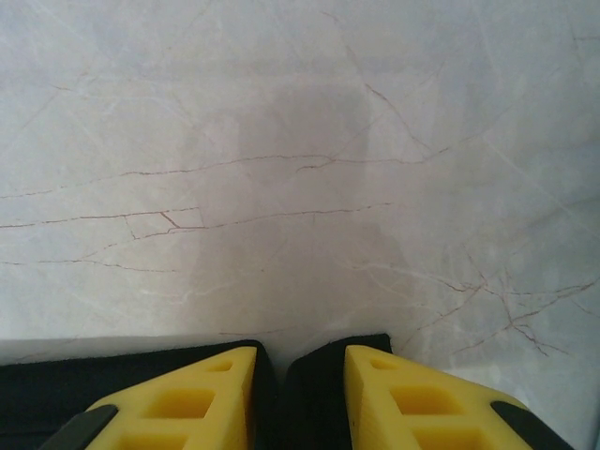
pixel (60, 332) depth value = 9.2 cm
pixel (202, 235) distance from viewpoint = 8.6 cm
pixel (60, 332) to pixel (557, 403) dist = 12.9 cm
